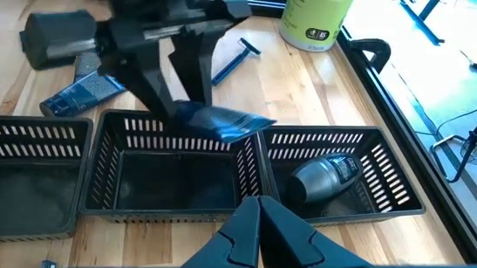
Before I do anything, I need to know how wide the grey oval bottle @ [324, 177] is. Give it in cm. The real width of the grey oval bottle @ [324, 177] is roughly 4.4 centimeters.
